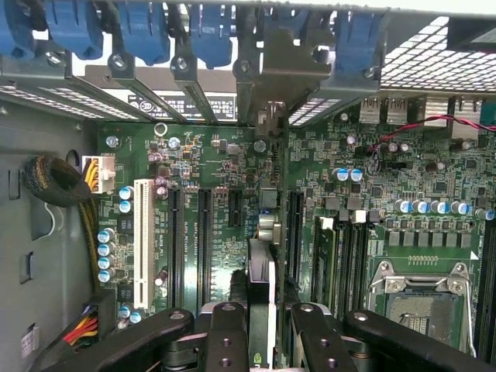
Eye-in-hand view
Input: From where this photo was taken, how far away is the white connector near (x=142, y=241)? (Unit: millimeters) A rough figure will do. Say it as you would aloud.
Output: Two hundred one millimetres
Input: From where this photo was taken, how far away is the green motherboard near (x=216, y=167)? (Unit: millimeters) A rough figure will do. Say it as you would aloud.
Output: Two hundred nine millimetres
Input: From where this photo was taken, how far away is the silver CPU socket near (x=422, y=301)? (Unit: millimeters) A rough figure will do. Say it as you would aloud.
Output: Two hundred nineteen millimetres
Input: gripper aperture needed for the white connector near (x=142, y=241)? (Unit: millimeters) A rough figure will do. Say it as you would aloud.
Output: Thirteen millimetres
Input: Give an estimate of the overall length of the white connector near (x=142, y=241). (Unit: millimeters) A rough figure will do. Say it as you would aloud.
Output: Eighty-six millimetres
